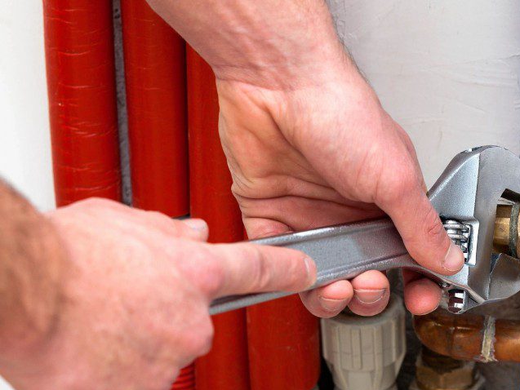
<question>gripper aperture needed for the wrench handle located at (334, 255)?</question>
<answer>2.5 cm</answer>
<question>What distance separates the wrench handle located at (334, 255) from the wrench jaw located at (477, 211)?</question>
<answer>8.2 cm</answer>
